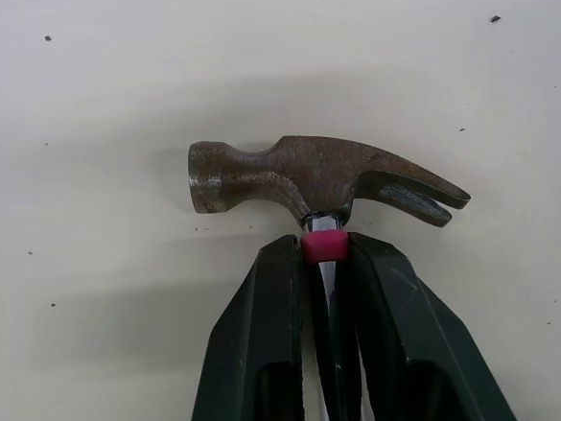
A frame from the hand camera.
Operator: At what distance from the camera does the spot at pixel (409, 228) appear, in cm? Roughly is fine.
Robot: 11
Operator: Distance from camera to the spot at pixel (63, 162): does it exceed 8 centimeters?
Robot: yes
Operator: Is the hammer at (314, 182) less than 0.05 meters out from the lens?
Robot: no
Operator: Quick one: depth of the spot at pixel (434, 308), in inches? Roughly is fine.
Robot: 3
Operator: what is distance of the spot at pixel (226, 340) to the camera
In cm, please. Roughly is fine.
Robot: 7
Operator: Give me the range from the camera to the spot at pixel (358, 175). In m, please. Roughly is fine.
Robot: 0.10
